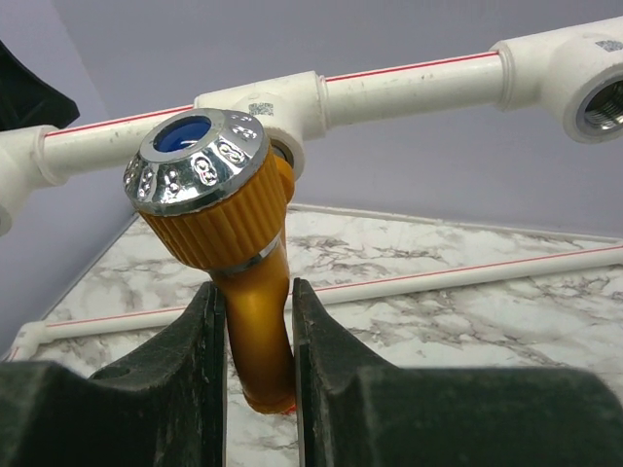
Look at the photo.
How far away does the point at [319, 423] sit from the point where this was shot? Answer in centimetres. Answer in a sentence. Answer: The point at [319, 423] is at a depth of 6.6 cm.
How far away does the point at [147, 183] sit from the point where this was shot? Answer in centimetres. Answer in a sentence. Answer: The point at [147, 183] is at a depth of 10.2 cm.
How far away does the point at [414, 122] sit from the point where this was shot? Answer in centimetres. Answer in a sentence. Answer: The point at [414, 122] is at a depth of 62.6 cm.
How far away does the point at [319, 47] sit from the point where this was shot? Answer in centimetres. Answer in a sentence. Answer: The point at [319, 47] is at a depth of 59.2 cm.
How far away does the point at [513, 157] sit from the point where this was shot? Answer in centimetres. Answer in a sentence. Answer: The point at [513, 157] is at a depth of 61.6 cm.
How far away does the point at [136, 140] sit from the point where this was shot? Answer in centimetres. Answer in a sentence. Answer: The point at [136, 140] is at a depth of 21.2 cm.
